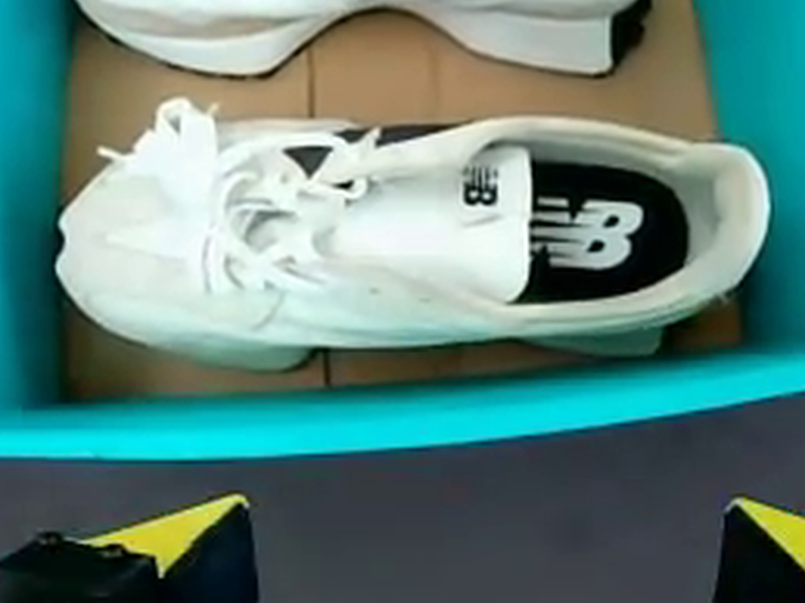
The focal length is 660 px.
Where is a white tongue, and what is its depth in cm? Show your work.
Pixel: (439, 225)
Endpoints: (337, 223), (526, 223)
Size in the image = 526 - 337 = 189 px
Physical size ≈ 6.2 cm
Distance from the camera = focal length * physical size / size in the image = 660 * 6.2 / 189 = 21.7 cm
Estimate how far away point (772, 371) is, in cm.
18.0
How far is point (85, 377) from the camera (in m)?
0.287
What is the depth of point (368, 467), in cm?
30.0
